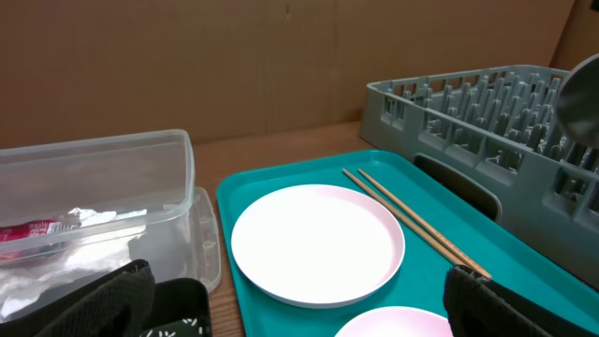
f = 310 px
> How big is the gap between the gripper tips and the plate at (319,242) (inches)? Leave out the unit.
10.0
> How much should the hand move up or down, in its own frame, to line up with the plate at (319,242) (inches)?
down: 6.1
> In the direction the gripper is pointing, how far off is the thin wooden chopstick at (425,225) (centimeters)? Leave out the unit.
22.9
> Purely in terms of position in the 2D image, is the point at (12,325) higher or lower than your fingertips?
lower
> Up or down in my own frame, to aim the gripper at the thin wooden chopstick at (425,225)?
down
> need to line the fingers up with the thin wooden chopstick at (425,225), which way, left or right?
right
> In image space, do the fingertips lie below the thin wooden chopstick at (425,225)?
yes
